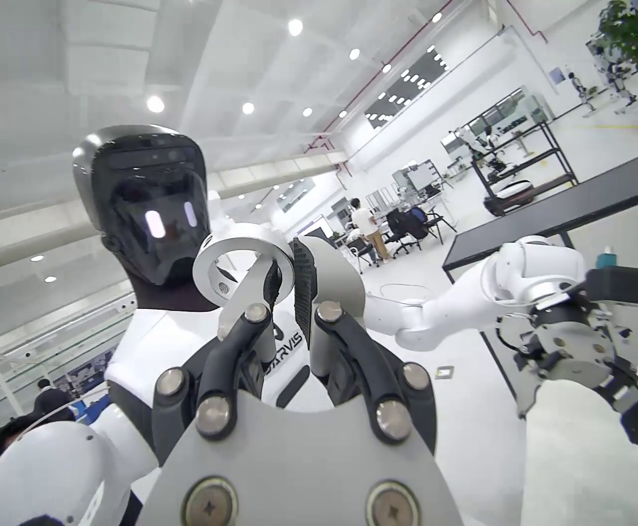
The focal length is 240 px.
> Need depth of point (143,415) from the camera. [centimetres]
25.5 cm, roughly.
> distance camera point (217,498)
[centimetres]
About 4.4 cm from the camera.
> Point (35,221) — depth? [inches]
Looks like 134.7 in.
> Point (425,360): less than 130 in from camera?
Yes
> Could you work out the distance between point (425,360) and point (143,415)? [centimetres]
The distance is about 194.4 cm.
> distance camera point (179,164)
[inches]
Around 13.0 in.
